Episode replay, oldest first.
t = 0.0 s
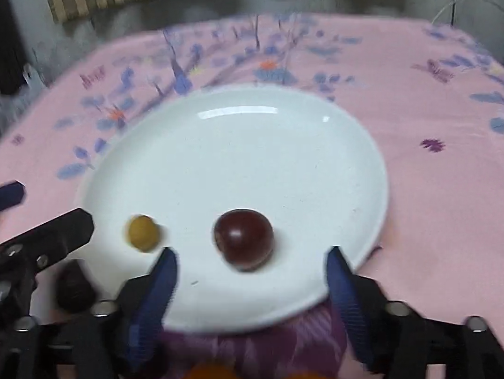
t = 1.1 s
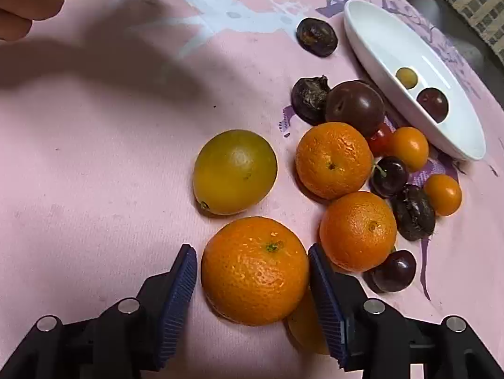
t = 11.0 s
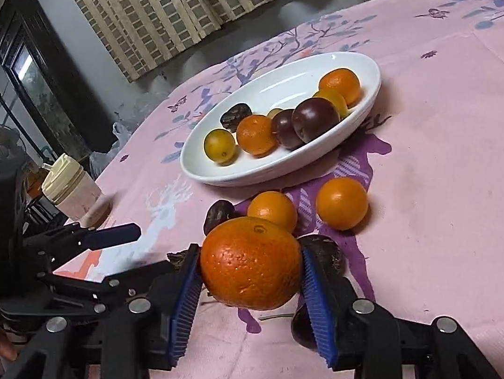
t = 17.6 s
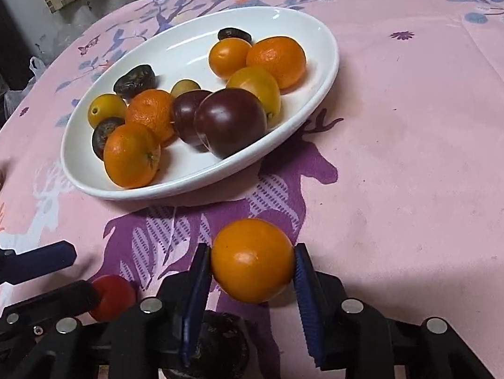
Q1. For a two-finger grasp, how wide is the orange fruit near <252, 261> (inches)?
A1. About 1.3 inches.

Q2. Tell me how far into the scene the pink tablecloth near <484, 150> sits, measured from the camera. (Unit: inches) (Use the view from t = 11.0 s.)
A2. About 6.2 inches.

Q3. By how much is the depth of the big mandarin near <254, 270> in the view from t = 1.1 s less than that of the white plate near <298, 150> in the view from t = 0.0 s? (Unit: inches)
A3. 6.4 inches.

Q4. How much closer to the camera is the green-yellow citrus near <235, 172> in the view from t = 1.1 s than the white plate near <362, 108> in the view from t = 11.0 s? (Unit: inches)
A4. 4.0 inches.

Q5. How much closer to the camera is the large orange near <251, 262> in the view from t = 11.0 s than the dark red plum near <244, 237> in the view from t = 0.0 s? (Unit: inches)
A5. 2.6 inches.

